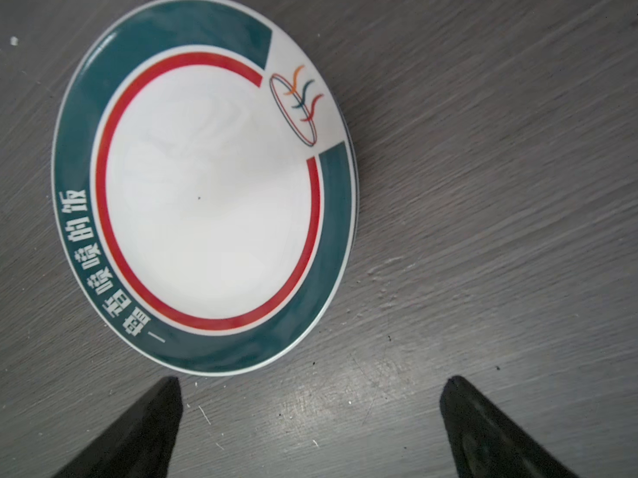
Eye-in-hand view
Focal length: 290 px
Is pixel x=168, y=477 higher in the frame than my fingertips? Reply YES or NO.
NO.
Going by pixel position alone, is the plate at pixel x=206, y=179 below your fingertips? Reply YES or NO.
NO.
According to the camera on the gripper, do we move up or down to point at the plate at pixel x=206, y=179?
Shift up.
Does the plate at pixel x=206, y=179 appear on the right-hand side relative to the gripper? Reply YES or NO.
NO
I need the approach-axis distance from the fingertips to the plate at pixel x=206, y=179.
Looks like 11.4 cm.
